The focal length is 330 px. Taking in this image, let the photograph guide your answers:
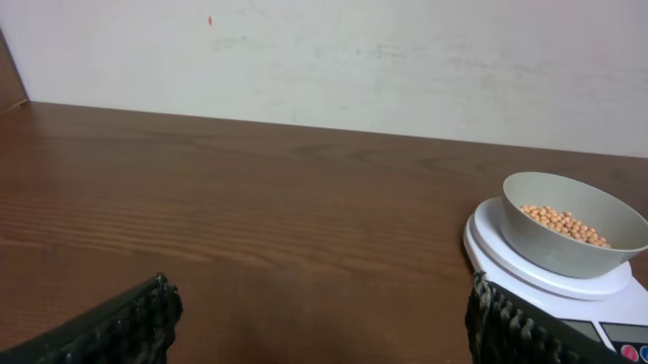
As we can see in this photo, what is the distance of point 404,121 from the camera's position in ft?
1.981

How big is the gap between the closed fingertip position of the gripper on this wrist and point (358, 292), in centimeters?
21.5

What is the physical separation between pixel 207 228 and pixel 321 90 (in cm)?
33.0

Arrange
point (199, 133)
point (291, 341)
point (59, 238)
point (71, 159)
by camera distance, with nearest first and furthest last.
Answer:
1. point (291, 341)
2. point (59, 238)
3. point (71, 159)
4. point (199, 133)

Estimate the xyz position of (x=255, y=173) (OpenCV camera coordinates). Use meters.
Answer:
(-0.098, -0.012, 0.454)

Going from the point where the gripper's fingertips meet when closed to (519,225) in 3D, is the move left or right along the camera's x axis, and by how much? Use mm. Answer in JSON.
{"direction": "right", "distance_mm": 171}

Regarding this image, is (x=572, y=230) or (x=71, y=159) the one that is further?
(x=71, y=159)

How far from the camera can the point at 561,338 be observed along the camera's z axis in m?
0.066

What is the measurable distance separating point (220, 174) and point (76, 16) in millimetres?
374

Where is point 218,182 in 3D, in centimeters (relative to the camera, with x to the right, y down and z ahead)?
(-14.1, 0.0, 42.6)

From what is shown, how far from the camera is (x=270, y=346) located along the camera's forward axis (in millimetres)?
247

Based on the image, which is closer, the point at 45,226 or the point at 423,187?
the point at 45,226

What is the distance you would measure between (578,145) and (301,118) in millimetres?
528

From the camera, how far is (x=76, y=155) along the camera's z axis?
1.482ft

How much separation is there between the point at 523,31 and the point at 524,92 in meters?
0.102

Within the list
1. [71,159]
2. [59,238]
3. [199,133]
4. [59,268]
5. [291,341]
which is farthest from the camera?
[199,133]

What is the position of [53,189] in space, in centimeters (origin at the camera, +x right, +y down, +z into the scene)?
(-32.1, 0.8, 38.1)

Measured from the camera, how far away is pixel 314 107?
594 millimetres

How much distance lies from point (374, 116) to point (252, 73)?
0.227 metres

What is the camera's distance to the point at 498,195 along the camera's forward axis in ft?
1.522

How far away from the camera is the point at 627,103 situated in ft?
1.889

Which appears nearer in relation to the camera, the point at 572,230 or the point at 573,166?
the point at 572,230

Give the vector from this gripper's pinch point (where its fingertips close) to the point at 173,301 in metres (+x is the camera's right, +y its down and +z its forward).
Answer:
(-0.045, 0.002, 0.002)

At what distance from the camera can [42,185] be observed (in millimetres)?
387

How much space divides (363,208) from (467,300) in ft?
0.510

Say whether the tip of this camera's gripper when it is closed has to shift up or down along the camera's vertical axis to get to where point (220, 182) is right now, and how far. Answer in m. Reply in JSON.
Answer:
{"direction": "up", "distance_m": 0.034}

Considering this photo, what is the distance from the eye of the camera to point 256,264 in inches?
12.40
